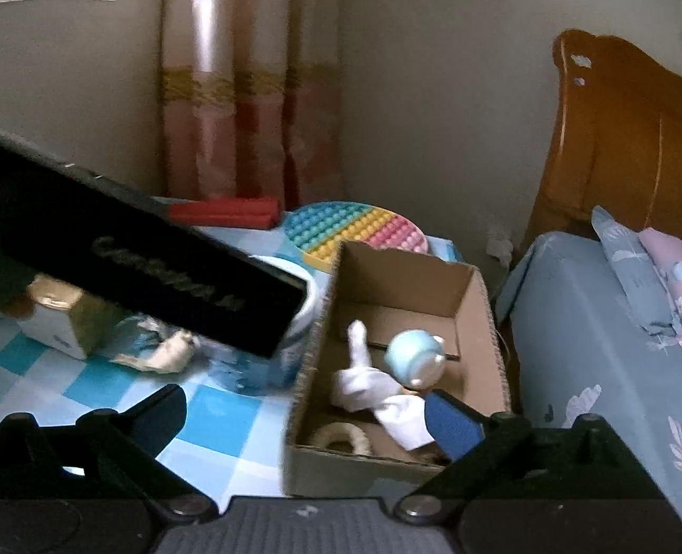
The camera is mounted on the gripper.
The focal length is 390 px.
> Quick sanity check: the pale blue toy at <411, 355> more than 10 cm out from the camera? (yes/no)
Yes
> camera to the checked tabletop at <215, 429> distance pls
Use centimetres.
26.2 cm
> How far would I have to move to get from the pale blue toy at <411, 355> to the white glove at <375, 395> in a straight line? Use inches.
1.8 in
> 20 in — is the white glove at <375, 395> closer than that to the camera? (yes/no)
Yes
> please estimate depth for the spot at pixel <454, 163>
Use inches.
45.4 in
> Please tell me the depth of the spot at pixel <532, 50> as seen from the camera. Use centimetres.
92.6 cm
